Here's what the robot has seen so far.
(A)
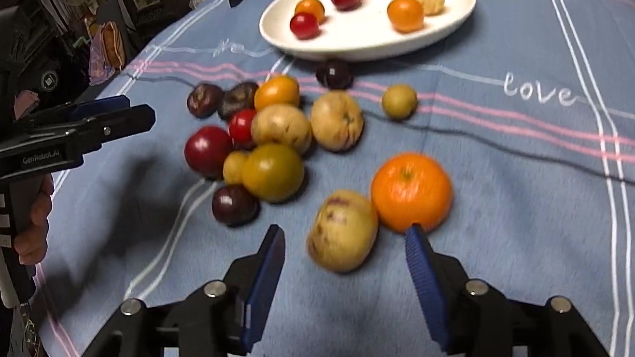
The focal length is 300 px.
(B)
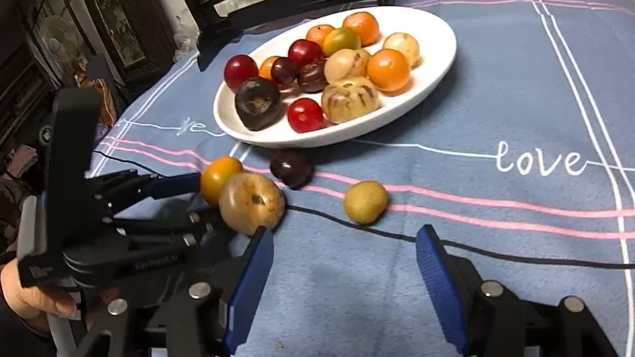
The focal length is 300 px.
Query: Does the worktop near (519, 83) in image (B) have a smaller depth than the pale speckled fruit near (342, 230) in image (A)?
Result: No.
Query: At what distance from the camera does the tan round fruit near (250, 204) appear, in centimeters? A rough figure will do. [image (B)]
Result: Approx. 19 cm.
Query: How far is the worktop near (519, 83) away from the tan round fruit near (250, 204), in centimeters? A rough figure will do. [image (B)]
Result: Approx. 24 cm.
